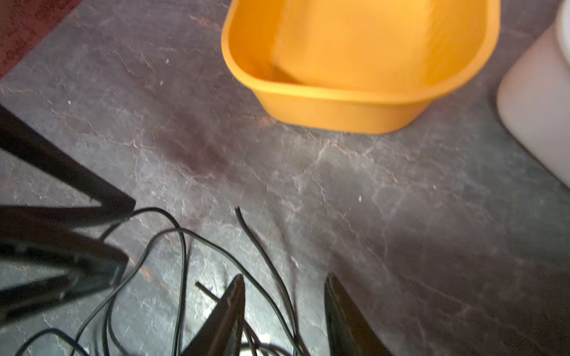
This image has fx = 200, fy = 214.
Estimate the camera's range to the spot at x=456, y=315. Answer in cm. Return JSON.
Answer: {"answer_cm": 12.9}
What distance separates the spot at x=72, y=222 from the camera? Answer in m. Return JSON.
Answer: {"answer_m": 0.108}
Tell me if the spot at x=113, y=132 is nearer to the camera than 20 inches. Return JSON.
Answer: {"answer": true}
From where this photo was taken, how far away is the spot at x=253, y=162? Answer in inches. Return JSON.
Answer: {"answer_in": 7.3}
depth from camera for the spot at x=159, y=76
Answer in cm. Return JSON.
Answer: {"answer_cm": 24.1}
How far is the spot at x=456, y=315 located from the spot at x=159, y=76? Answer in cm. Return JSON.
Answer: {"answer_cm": 34.3}
